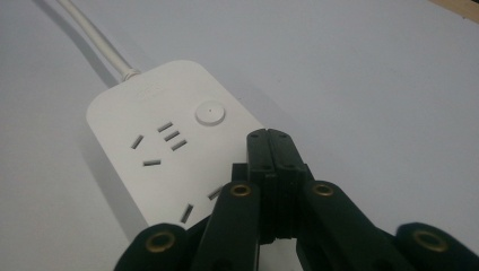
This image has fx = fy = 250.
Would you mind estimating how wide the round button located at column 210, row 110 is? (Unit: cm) 1.5 cm
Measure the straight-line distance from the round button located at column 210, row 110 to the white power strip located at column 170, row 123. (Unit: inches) 0.8 in
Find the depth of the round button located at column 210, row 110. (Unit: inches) 4.9 in
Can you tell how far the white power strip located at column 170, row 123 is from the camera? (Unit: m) 0.121 m
